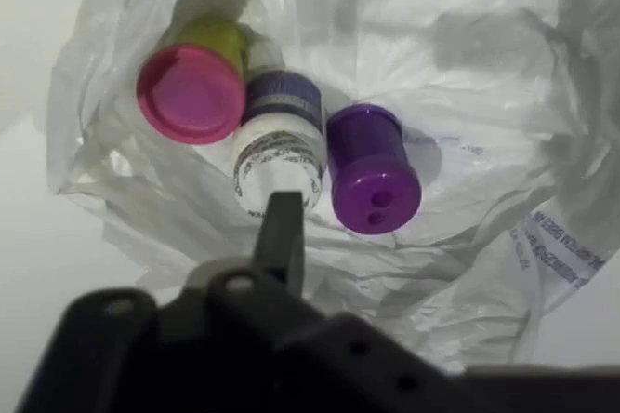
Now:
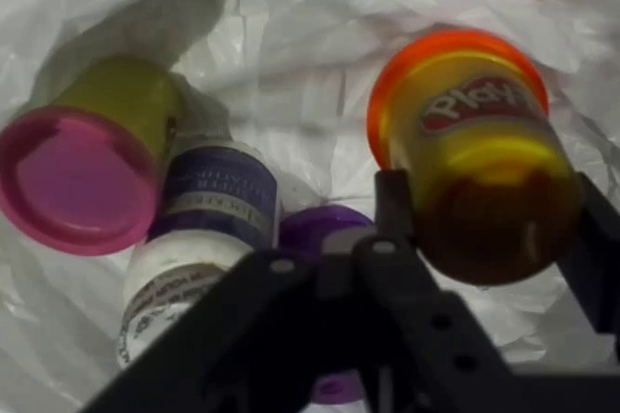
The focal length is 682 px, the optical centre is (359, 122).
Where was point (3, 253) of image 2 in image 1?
[147, 157]
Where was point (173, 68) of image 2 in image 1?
[240, 20]
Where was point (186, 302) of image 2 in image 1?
[273, 149]
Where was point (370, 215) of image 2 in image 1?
[386, 106]
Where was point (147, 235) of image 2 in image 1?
[240, 123]
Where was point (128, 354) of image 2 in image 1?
[242, 190]
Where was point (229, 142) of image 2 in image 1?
[283, 67]
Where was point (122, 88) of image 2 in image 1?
[210, 33]
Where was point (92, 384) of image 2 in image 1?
[216, 245]
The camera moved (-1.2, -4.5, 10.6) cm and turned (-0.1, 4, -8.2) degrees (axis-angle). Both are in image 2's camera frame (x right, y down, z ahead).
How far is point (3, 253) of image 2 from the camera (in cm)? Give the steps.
Same point in image 1: (147, 157)
Lens distortion: small
Without the rotation = (147, 157) rotated by (0.1, -4, 8.2) degrees = (91, 122)
Shift in y = 122 - 253 = -131 px
Pixels from centre = 122 - 122 = 0 px
Depth = (focal length · move down - pixels from centre · move ahead) / shift = (682 · (-4.5) - 0 · 10.6) / (-131) = (-3069 - 0) / (-131) = -3069 / (-131) = 23.4 cm
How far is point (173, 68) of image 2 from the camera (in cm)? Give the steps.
Same point in image 1: (240, 20)
Lens distortion: small
Without the rotation = (240, 20) rotated by (0.1, -4, 8.2) degrees = (207, -2)
Shift in y = -2 - 68 = -70 px
Pixels from centre = -2 - 122 = -124 px
Depth = (focal length · move down - pixels from centre · move ahead) / shift = (682 · (-4.5) - (-124) · 10.6) / (-70) = (-3069 - (-1314.4)) / (-70) = -1754.6 / (-70) = 25.1 cm
